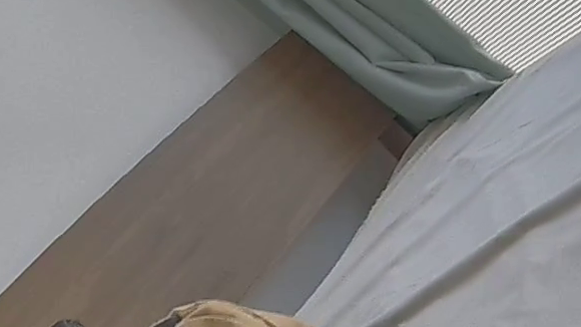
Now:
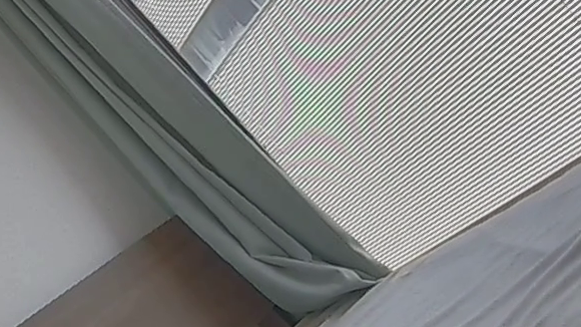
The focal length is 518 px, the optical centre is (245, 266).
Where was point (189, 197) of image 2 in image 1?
[304, 10]
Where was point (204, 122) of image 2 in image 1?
out of view
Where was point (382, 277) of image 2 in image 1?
[507, 77]
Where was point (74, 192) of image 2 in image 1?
[183, 20]
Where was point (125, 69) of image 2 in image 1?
out of view
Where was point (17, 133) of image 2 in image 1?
out of view
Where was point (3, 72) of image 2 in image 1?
out of view
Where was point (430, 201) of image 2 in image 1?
out of view
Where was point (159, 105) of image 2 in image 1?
out of view
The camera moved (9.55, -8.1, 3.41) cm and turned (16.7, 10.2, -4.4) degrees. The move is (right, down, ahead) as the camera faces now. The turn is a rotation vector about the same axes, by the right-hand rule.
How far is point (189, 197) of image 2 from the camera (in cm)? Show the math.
Match in image 1: (304, 10)
Lens distortion: too large to triangulate
Estimated depth: about 138.2 cm
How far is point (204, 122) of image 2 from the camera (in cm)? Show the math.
Match in image 1: out of view, so can't triangulate
Estimated depth: about 128.8 cm
